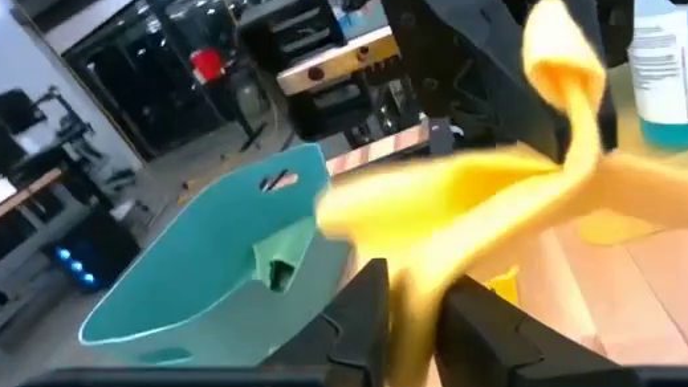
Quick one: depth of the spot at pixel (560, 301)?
around 12.1 in
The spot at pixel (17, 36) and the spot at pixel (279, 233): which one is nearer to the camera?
the spot at pixel (279, 233)
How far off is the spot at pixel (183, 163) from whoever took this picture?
around 204.0 in
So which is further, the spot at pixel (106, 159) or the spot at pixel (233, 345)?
the spot at pixel (106, 159)
